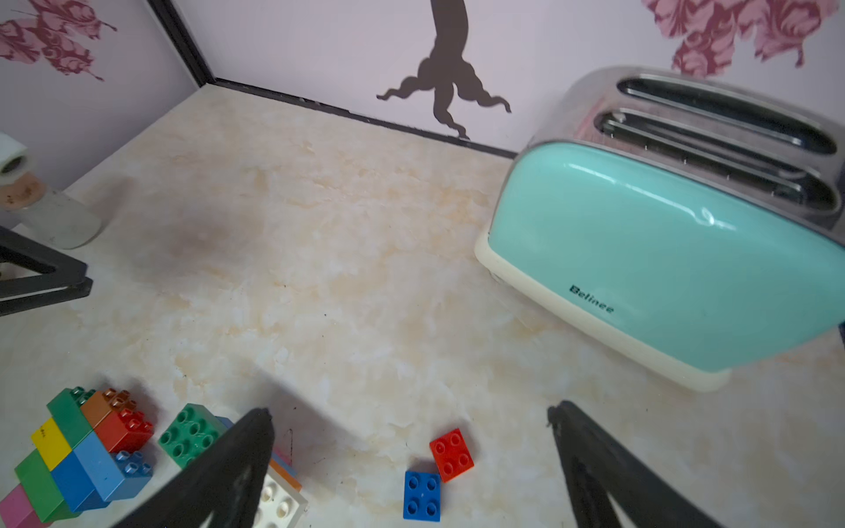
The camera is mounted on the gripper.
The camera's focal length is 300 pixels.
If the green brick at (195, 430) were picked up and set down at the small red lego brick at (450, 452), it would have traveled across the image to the right.
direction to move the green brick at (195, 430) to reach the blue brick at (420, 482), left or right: right
